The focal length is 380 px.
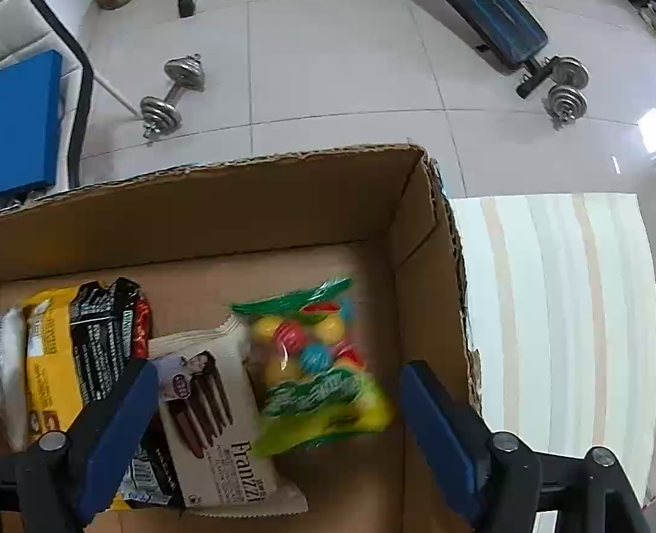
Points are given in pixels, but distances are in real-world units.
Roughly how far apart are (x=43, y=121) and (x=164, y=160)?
0.50 metres

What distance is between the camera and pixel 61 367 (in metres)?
0.17

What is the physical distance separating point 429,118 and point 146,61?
0.97 meters

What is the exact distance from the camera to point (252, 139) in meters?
0.99

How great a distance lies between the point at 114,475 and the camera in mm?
69

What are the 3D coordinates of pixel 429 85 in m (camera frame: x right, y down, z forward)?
(0.319, -0.540, 1.010)

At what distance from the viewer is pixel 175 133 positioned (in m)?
1.01

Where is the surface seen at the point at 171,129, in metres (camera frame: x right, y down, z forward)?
(-0.457, -0.409, 0.991)

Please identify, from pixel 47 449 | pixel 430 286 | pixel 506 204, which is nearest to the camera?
pixel 47 449

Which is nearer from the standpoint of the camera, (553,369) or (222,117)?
(553,369)

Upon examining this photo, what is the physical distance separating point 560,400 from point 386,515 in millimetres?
135

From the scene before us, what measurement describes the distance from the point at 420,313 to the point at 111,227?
14.8cm

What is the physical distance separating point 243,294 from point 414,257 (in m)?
0.10

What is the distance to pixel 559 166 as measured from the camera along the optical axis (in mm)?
959

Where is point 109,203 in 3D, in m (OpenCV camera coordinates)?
(-0.088, -0.026, 0.132)

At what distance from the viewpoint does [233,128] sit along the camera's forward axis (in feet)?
3.29

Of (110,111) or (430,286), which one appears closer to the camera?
(430,286)

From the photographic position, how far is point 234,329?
0.19m

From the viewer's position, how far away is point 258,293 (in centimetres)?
21.5

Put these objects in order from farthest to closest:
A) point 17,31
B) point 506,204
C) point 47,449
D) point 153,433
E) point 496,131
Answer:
1. point 496,131
2. point 17,31
3. point 506,204
4. point 153,433
5. point 47,449

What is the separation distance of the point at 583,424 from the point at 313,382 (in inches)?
7.88

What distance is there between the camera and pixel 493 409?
207 millimetres

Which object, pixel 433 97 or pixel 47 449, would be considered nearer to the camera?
pixel 47 449
